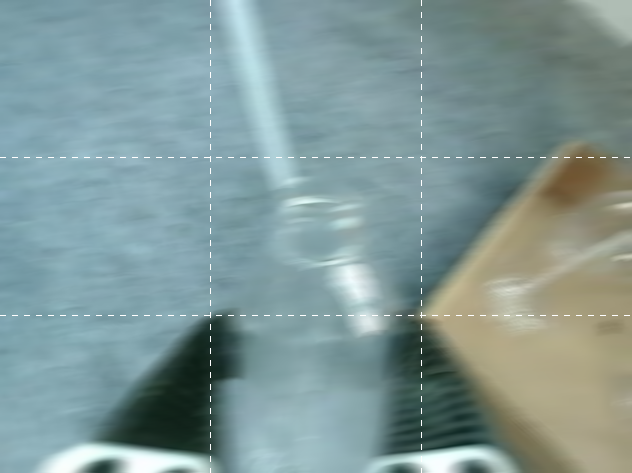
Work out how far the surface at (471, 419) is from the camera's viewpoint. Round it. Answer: 3 in
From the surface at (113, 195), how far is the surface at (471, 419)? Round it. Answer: 9 in
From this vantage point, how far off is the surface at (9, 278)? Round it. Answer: 8 in
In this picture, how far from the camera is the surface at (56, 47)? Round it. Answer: 11 in
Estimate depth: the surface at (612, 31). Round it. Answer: 15 in
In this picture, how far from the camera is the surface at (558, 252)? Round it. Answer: 10 in
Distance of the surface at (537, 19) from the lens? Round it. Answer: 14 in
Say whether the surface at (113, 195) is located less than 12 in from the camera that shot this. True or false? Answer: true
